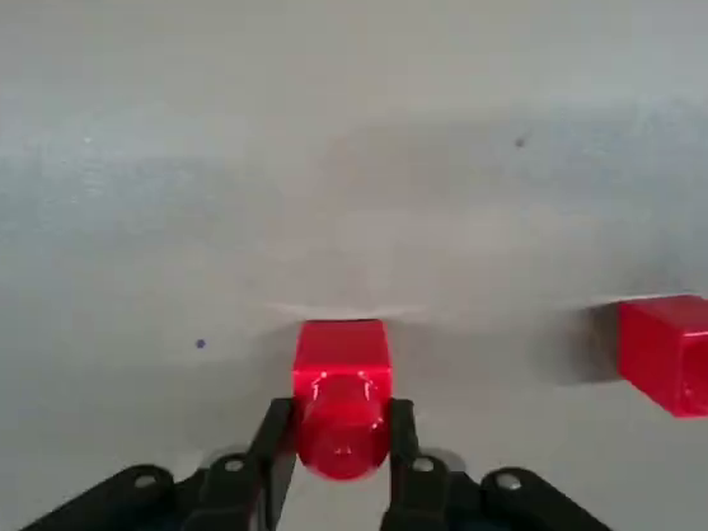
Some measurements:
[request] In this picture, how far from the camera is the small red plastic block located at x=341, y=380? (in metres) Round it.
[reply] 0.15 metres
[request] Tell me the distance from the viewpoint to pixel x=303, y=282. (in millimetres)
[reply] 180 millimetres
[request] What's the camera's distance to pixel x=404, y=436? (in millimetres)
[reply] 124 millimetres
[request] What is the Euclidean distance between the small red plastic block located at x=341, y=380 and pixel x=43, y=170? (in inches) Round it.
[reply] 5 inches
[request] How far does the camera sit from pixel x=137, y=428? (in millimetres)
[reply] 191 millimetres
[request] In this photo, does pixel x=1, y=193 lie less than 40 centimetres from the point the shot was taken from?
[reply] yes
